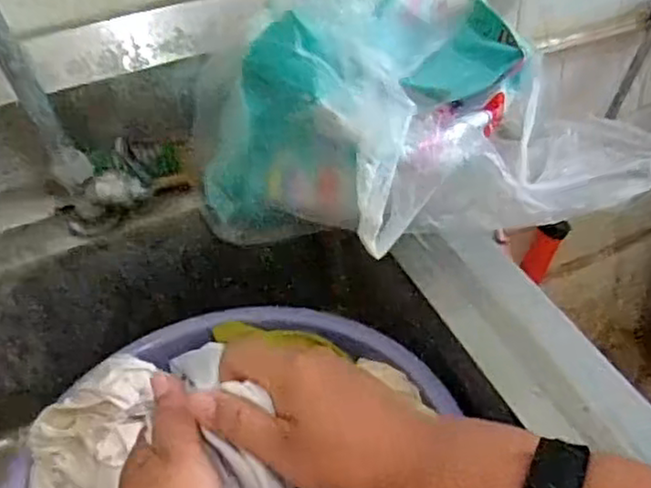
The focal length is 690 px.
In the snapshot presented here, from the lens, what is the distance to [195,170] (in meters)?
0.615

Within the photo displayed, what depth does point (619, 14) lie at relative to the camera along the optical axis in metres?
0.820

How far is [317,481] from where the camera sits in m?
0.331

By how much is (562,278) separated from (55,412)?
91.9 centimetres

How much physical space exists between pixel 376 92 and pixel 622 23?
524 millimetres

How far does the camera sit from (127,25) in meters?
0.596

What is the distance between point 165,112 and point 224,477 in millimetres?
364

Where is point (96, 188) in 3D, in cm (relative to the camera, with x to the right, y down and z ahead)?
(-18.4, -4.4, 57.0)

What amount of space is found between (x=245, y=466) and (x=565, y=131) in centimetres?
38.3

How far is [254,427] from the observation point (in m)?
0.347

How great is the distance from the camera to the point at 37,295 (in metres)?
0.608

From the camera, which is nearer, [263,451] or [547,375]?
[263,451]

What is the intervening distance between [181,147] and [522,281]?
323mm

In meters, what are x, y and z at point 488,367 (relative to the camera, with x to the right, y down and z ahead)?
(0.109, 0.082, 0.451)

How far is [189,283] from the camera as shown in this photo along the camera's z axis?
63.9cm

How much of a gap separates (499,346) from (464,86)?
21.3cm

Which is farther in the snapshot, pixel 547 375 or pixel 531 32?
pixel 531 32

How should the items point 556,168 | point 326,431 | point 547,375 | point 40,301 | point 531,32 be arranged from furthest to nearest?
point 531,32, point 40,301, point 556,168, point 547,375, point 326,431

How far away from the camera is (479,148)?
511 mm

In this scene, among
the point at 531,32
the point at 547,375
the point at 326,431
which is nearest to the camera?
the point at 326,431

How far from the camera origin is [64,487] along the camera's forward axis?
0.489 m

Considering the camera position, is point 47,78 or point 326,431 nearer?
point 326,431

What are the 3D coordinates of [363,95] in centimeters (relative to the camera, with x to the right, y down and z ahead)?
(2.5, -9.5, 44.4)
